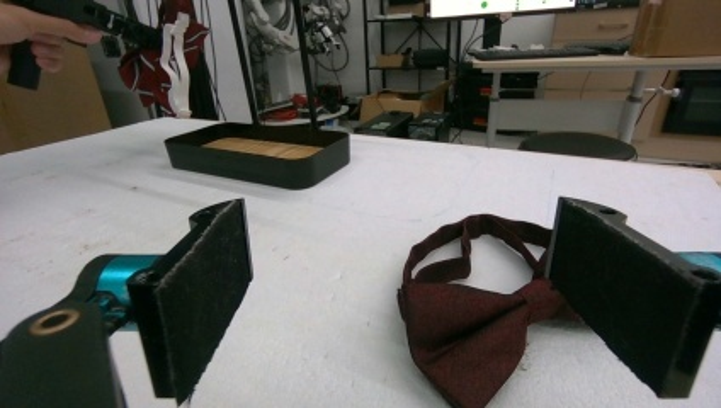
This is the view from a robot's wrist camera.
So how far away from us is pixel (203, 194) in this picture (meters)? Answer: About 0.345 m.
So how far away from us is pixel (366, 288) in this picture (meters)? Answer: About 0.211 m.
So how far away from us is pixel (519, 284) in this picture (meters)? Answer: About 0.208 m.
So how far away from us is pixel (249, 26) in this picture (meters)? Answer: About 2.850 m.
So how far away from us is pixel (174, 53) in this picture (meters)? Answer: About 0.407 m.
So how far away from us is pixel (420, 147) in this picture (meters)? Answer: About 0.443 m.
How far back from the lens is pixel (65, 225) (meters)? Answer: Close to 0.300 m.
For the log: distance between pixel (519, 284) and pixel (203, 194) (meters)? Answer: Estimated: 0.279 m.
